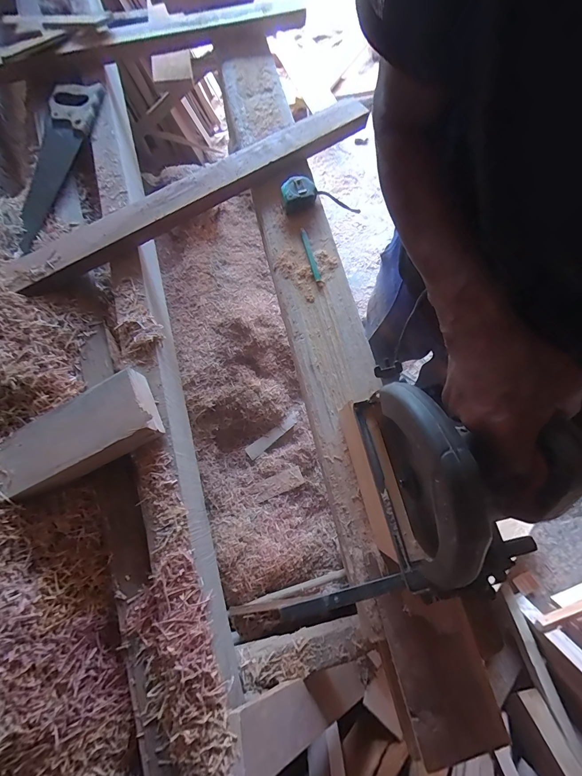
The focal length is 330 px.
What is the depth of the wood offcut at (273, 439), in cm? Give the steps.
Endpoints: (247, 456), (297, 417)
Real size ≈ 23.1 cm
Apparent size = sqrt((297 - 247)^2 + (456 - 417)^2) = 63 px
Depth = focal length * real size / apparent size = 330 * 23.1 / 63 = 121.0 cm
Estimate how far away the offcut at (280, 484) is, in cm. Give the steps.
Endpoints: (255, 498), (301, 473)
Real size ≈ 18.2 cm
Apparent size = sqrt((301 - 255)^2 + (498 - 473)^2) = 52 px
Depth = focal length * real size / apparent size = 330 * 18.2 / 52 = 115.5 cm
